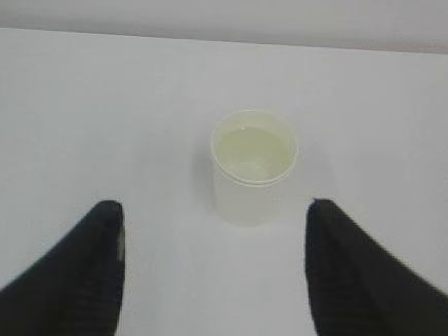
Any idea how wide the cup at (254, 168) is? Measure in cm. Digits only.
6.4
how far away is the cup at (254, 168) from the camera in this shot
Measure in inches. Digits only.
18.1
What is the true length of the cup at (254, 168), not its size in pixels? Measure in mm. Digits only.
102
